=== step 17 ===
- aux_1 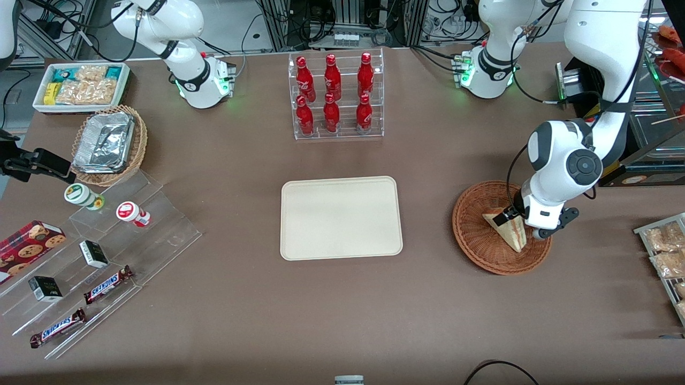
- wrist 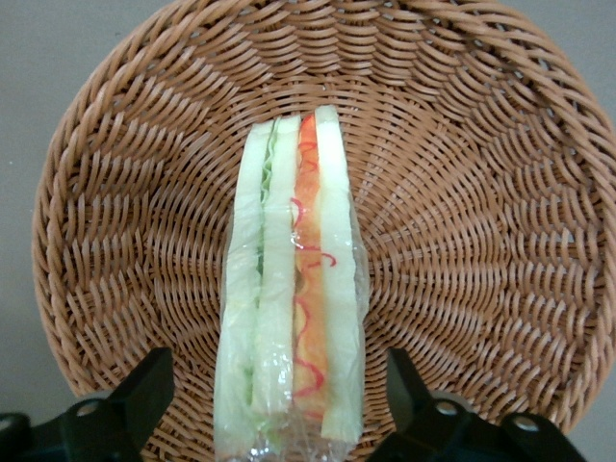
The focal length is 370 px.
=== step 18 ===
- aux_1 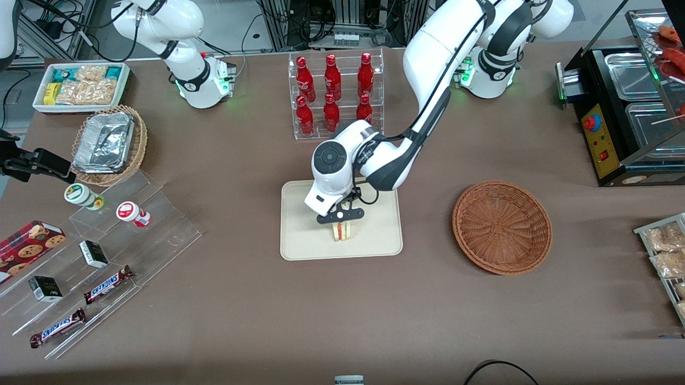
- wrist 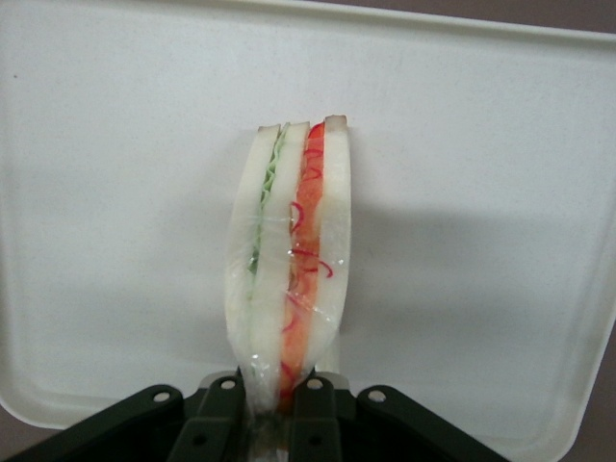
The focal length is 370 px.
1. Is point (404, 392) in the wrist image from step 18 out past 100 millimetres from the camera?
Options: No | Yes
Yes
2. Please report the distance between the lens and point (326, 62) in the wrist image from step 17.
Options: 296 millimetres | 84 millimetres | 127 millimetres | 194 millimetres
194 millimetres
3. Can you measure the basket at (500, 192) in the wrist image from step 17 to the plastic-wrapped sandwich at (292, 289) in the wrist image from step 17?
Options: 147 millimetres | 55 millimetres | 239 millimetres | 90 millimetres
147 millimetres
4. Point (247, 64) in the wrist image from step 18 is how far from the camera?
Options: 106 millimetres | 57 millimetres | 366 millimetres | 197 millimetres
197 millimetres
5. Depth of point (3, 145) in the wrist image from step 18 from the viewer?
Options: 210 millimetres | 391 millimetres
210 millimetres
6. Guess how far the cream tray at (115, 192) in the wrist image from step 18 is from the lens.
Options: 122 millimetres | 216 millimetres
216 millimetres
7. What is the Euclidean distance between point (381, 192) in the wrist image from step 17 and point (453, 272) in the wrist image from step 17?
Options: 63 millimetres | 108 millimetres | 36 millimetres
63 millimetres
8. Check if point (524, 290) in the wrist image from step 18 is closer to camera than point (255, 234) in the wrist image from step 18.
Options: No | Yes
No
